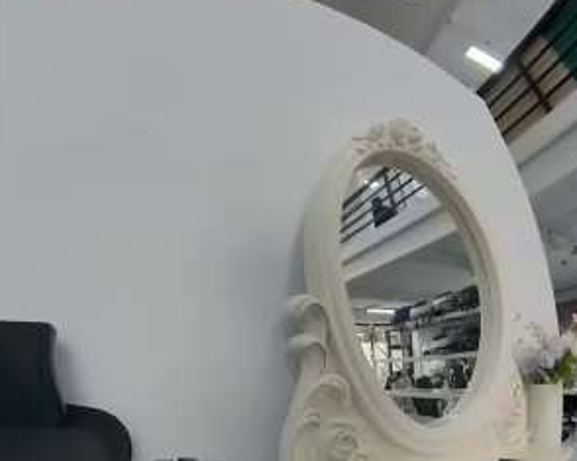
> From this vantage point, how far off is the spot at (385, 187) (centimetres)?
73.0cm
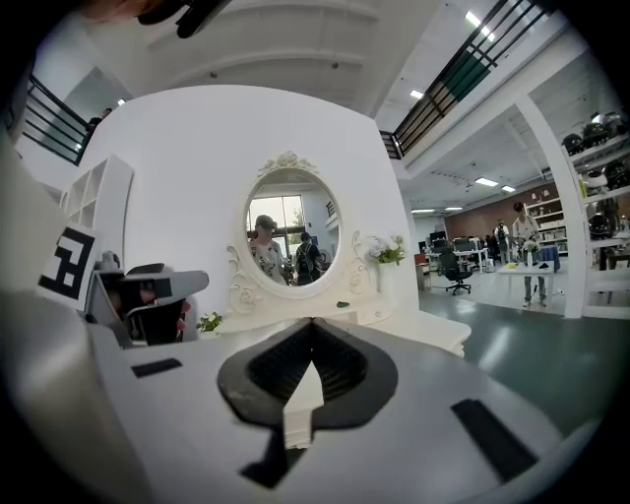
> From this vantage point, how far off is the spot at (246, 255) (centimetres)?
60.2cm
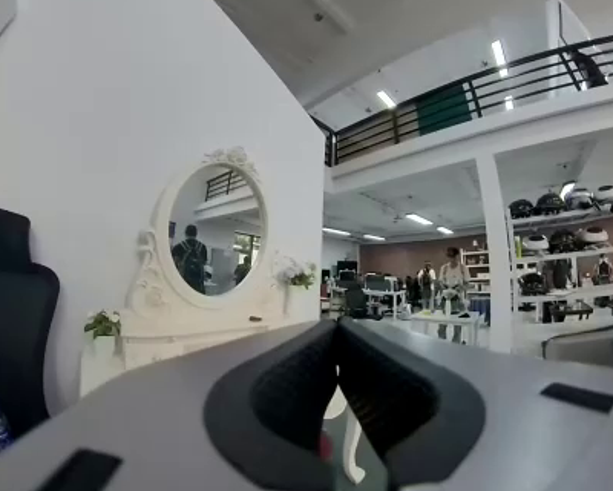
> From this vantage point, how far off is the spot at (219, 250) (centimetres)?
100.1cm
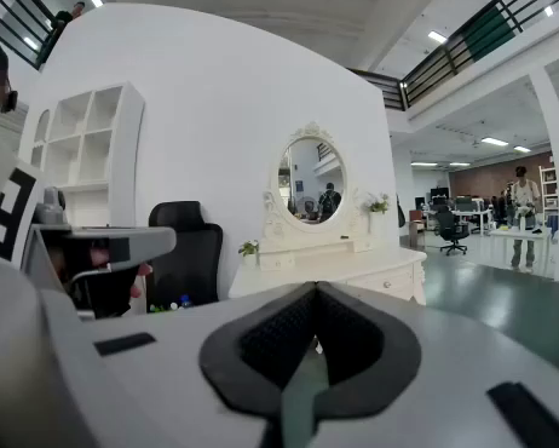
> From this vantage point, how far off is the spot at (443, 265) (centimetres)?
253.8cm
